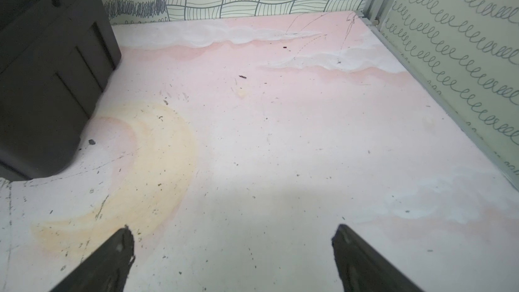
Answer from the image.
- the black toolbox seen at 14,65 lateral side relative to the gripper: left
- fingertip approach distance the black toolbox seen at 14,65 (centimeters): 7.3
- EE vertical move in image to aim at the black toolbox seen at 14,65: up
